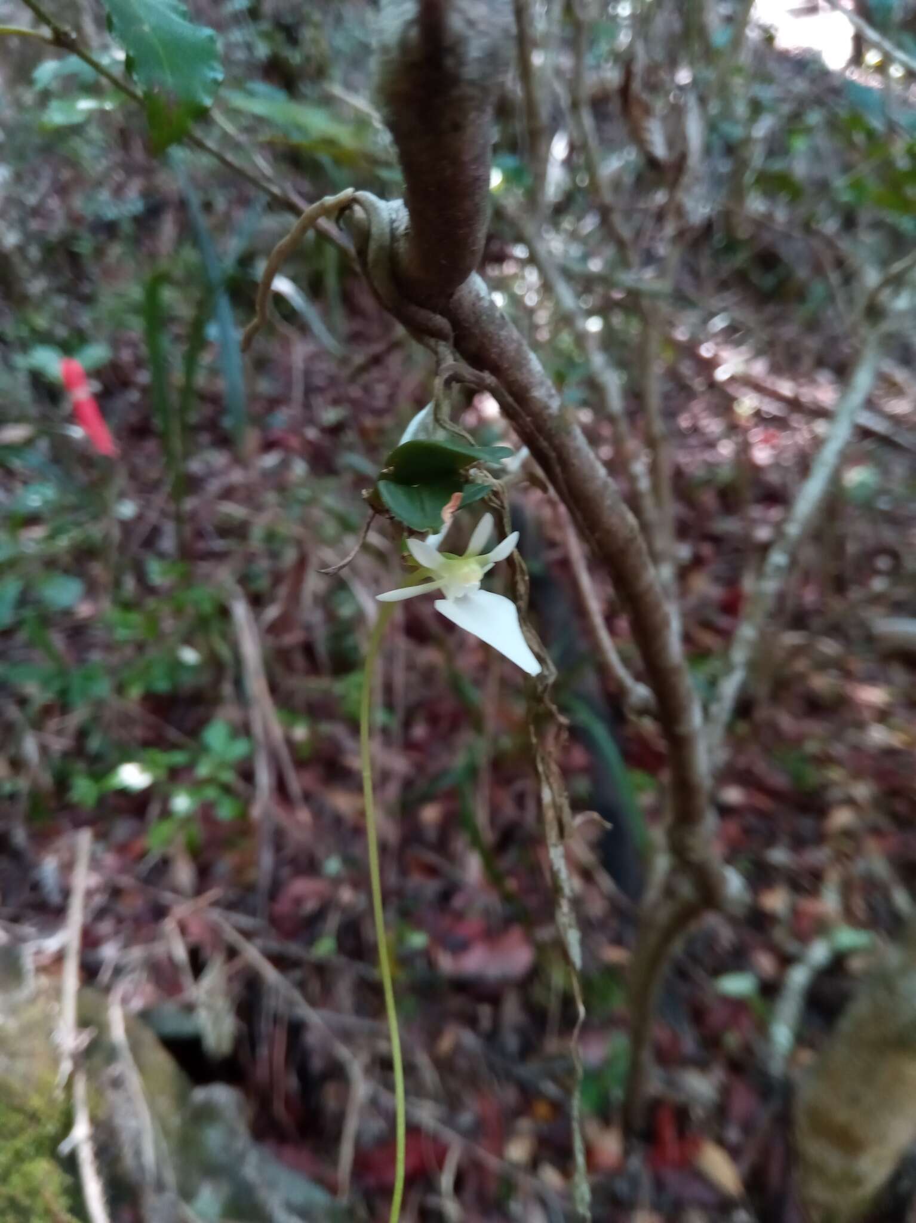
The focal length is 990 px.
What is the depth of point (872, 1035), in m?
0.48
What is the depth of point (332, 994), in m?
0.60
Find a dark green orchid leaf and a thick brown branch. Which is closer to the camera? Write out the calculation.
Dark green orchid leaf: at (437, 460), depth: about 18.8 cm
Thick brown branch: at (593, 526), depth: about 26.5 cm
Compare the depths: 18.8 < 26.5
Closer to the camera: dark green orchid leaf
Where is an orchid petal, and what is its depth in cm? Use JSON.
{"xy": [492, 625], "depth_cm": 20.7}
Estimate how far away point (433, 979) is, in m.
0.63
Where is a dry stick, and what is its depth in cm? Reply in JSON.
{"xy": [792, 538], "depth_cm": 49.7}
